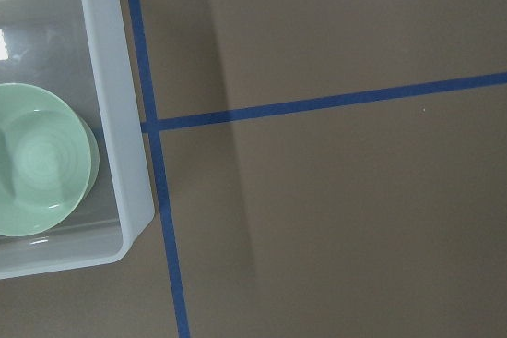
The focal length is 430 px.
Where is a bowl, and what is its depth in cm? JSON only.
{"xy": [30, 159], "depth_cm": 37.9}
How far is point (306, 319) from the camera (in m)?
0.384
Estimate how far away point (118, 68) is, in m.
0.333
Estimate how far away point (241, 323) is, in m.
0.383
